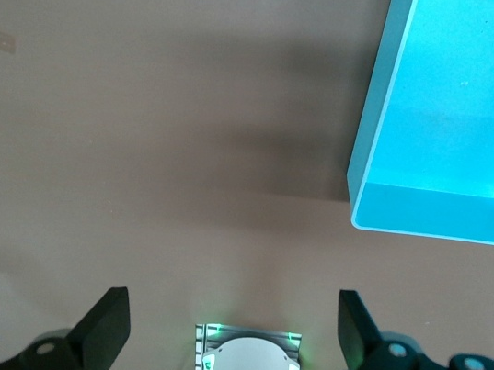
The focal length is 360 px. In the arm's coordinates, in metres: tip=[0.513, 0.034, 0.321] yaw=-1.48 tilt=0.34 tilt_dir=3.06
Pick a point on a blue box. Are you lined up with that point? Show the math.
Blue box: at (452, 162)
Where the gripper would land: (264, 105)
Gap right in the image ≈ 0.254 m
Gap up in the image ≈ -0.078 m
Image right, in the arm's axes = (cos(yaw), sin(yaw)) = (cos(-1.48), sin(-1.48)) = (0.091, -0.996)
Image up, in the arm's axes = (-sin(yaw), cos(yaw)) = (0.996, 0.091)
Move = gap right × image right + gap up × image up = 0.254 × (0.091, -0.996) + (-0.078) × (0.996, 0.091) = (-0.055, -0.260) m
Goal = tip + move = (0.513, 0.034) + (-0.055, -0.260) = (0.458, -0.226) m
Length of the move = √((-0.055)² + (-0.260)²) = 0.266 m
Lined up (within 0.02 m)? 0.266 ≥ 0.02, so no
